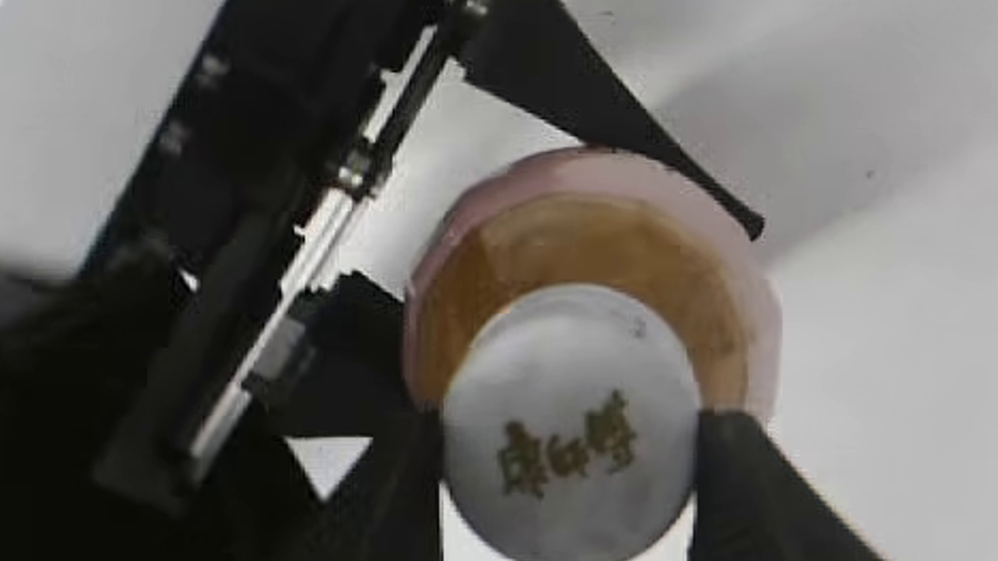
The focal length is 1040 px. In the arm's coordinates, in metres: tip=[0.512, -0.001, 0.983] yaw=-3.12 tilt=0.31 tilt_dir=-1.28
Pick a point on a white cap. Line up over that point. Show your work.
White cap: at (570, 410)
Spot straight below the gripper: (572, 494)
Offset right in the image ~ 0.000 m
Offset up in the image ~ 0.013 m
Image right, in the arm's axes = (cos(yaw), sin(yaw)) = (cos(-3.12), sin(-3.12)) = (-1.000, -0.022)
Image up, in the arm's axes = (-sin(yaw), cos(yaw)) = (0.022, -1.000)
Move = offset right * image right + offset up * image up = 0.000 * (-1.000, -0.022) + 0.013 * (0.022, -1.000) = (0.000, -0.013) m
Target = tip + move = (0.512, -0.001) + (0.000, -0.013) = (0.512, -0.014) m
Length of the move = sqrt(0.000**2 + (-0.013)**2) = 0.013 m
Already lined up (within 0.02 m)? 0.013 < 0.02, so yes
